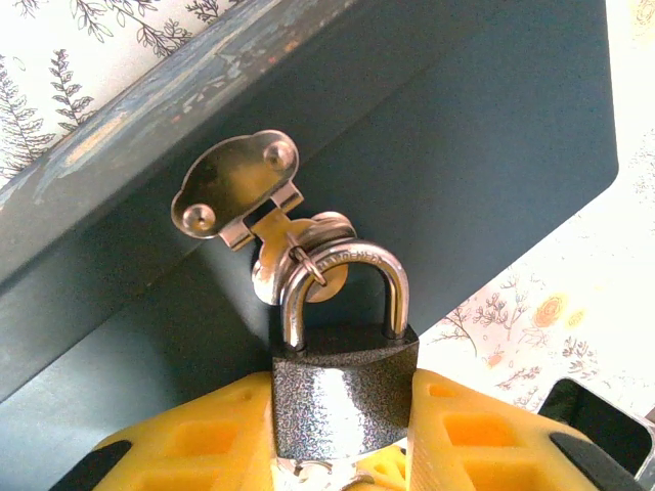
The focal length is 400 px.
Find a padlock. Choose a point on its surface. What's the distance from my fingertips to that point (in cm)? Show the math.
Where the fingertips would meet: at (338, 392), depth ≈ 9.4 cm
Padlock: at (342, 381), depth ≈ 8.3 cm
Forward = object depth − fingertip depth = 8.3 − 9.4 = -1.1 cm
Right of the fingertips ≈ 0.1 cm
Down from the fingertips ≈ -0.6 cm
Distance = √(forward² + right² + down²) = √((-1.1)² + 0.1² + (-0.6)²) = 1.3 cm
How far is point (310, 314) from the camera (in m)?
0.097
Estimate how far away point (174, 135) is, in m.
0.076
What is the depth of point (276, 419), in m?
0.082
